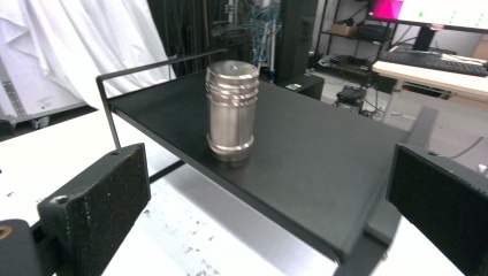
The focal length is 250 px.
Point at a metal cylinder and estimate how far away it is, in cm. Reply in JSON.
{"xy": [230, 109], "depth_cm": 19.3}
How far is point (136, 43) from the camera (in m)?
1.747
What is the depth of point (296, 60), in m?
2.353
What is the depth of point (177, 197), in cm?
37.8
